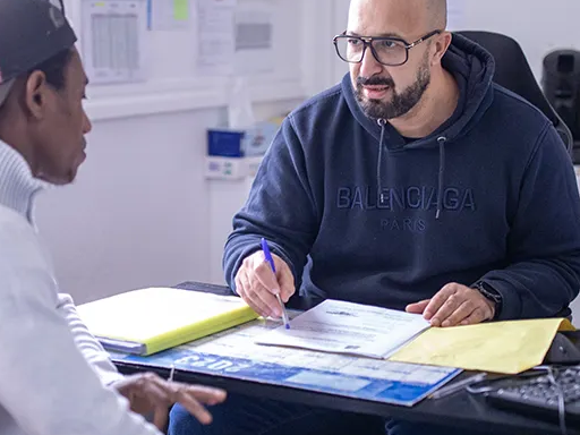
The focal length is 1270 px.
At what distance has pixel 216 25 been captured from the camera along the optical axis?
357cm

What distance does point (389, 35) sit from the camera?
2.21 meters

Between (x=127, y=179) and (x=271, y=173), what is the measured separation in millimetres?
952

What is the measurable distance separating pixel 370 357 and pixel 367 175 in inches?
26.1

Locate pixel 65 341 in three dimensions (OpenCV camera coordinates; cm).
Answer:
(-23, 12, 127)

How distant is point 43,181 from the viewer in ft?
4.70

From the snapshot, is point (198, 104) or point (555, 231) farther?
point (198, 104)

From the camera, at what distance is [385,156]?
2.26 meters

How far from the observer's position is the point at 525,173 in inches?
87.4

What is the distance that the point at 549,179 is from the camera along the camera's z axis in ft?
7.26

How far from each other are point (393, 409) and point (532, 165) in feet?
2.86

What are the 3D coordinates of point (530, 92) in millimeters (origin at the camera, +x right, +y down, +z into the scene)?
(473, -247, 2528)

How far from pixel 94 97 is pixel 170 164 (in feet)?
1.33

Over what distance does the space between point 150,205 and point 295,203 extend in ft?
3.54

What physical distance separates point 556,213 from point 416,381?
74 cm

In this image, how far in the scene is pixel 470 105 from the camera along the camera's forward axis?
2221 mm

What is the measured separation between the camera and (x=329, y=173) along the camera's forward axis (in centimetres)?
229

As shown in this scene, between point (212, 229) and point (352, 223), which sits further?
point (212, 229)

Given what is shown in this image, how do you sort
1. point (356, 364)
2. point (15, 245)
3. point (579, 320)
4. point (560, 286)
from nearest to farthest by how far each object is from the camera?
point (15, 245), point (356, 364), point (560, 286), point (579, 320)

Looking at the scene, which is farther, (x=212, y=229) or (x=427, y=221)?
(x=212, y=229)

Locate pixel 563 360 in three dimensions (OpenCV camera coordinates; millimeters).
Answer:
(345, 181, 1627)

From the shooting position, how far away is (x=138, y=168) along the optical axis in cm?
325

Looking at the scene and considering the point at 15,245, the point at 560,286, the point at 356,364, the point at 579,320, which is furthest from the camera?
the point at 579,320
